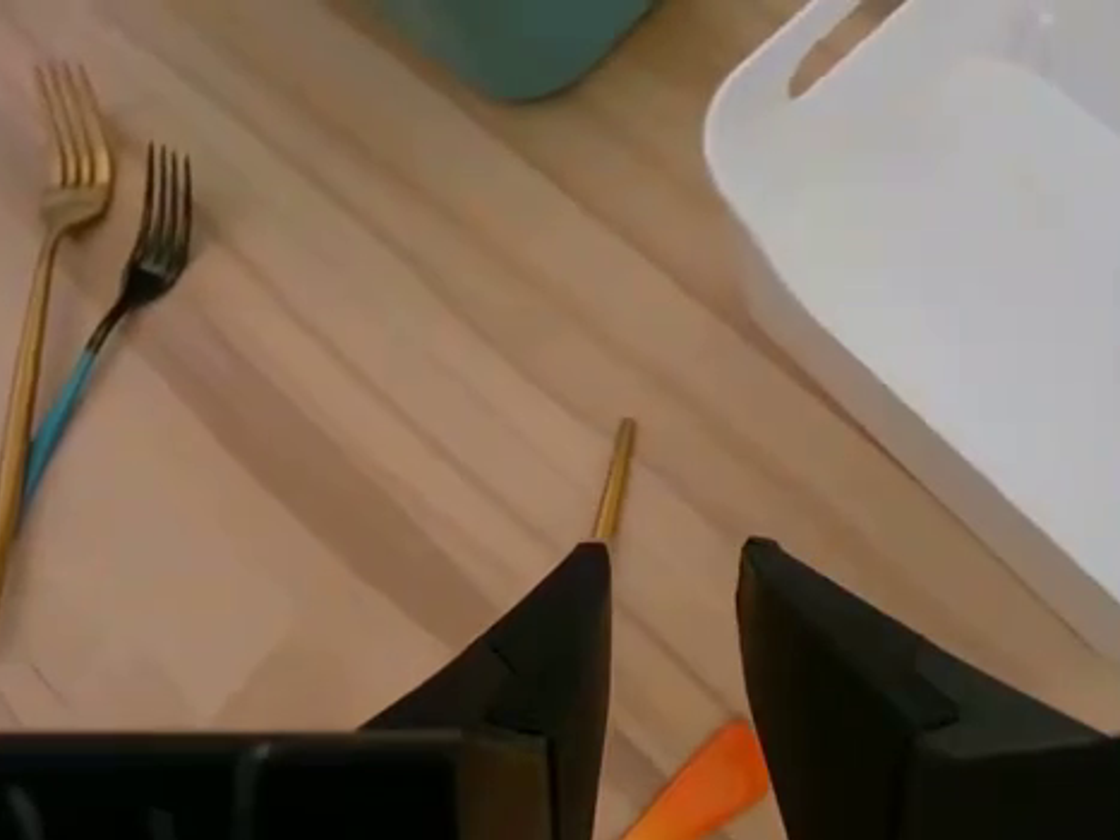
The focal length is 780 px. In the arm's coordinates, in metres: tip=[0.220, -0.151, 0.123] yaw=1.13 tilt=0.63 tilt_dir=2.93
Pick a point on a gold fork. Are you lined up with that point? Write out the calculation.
Gold fork: at (612, 483)
Spot straight below the gripper: (717, 603)
Offset right in the picture ~ -0.031 m
Offset up in the picture ~ 0.037 m
Picture right, in the arm's axes = (cos(yaw), sin(yaw)) = (cos(1.13), sin(1.13)) = (0.427, 0.904)
Picture up, in the arm's axes = (-sin(yaw), cos(yaw)) = (-0.904, 0.427)
Move = offset right * picture right + offset up * picture up = -0.031 * (0.427, 0.904) + 0.037 * (-0.904, 0.427) = (-0.047, -0.012) m
Target = tip + move = (0.220, -0.151) + (-0.047, -0.012) = (0.173, -0.163) m
Distance to move = sqrt((-0.047)**2 + (-0.012)**2) = 0.049 m
Lined up (within 0.02 m)? 0.049 >= 0.02, so no
